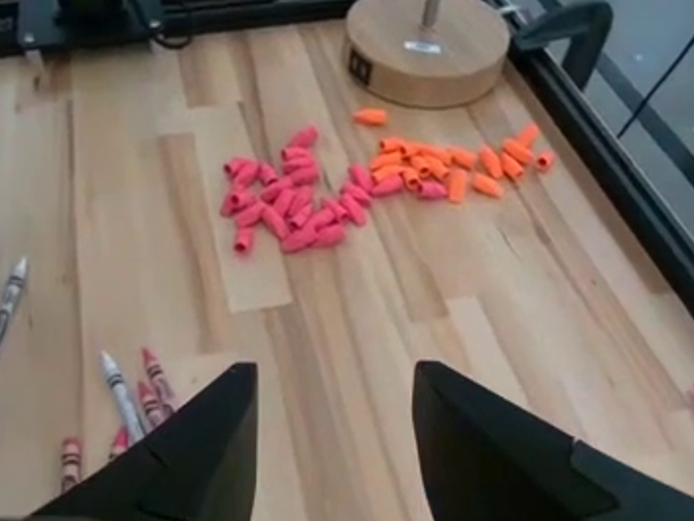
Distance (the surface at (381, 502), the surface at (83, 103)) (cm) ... 39.2
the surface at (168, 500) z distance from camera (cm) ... 5.9
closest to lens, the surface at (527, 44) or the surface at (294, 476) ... surface at (294, 476)
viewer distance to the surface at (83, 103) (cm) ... 51.5
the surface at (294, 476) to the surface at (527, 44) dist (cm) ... 42.2
